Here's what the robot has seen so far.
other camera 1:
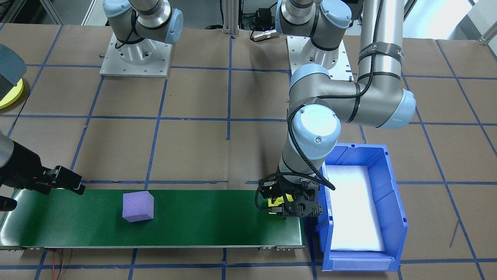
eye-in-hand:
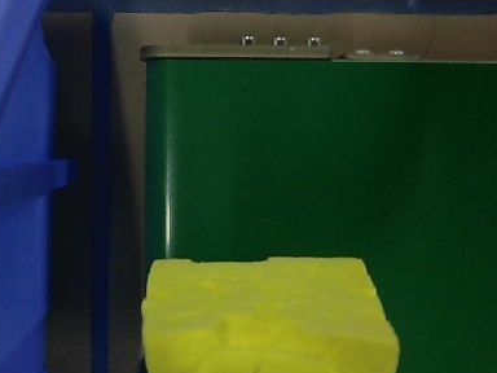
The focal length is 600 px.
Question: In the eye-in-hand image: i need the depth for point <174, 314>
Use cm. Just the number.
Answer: 13.6

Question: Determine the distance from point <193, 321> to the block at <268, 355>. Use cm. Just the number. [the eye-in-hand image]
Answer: 1.8

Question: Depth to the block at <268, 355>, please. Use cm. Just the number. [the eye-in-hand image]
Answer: 13.0

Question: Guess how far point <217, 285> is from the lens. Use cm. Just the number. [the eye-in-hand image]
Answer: 15.1

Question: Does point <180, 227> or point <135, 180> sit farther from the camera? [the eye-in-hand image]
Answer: point <135, 180>

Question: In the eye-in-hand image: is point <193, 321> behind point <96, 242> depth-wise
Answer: Nope.

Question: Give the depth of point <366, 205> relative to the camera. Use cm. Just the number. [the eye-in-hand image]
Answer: 24.3

